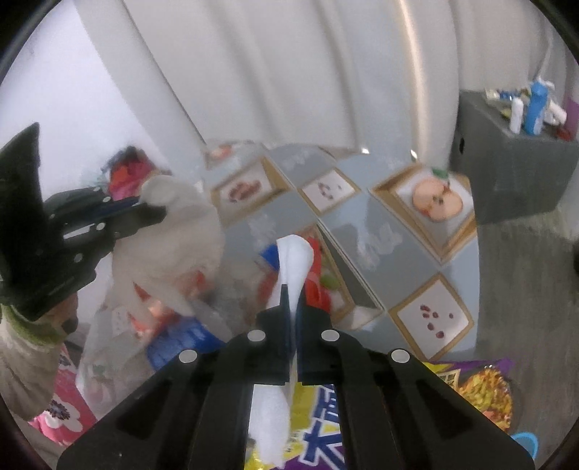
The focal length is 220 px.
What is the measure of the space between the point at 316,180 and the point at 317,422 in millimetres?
262

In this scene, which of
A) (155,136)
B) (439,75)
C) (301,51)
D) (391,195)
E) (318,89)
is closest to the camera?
(391,195)

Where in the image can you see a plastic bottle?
[188,332]

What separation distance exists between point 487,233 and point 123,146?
1752 mm

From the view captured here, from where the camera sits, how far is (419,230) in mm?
193

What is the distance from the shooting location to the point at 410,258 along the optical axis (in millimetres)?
181

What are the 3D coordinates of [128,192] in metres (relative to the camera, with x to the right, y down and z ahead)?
(-0.838, -0.224, 0.852)

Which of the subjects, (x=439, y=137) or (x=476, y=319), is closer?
(x=476, y=319)

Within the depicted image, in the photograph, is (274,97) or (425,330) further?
(274,97)

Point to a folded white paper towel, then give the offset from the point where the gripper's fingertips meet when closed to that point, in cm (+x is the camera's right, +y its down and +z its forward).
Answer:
(294, 260), offset (-0.2, -2.4, -1.3)

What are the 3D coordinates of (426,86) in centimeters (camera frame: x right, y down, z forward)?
(45.7, -53.3, 54.7)

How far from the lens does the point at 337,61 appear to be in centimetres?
64.4

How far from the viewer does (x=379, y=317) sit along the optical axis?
16.1 centimetres

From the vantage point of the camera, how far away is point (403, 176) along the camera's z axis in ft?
0.779

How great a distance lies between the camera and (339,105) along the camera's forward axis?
2.685 ft

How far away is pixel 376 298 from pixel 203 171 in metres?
0.388

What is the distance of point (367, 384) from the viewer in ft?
0.162

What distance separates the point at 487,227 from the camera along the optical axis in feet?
1.821

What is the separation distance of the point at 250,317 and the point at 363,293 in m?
0.106
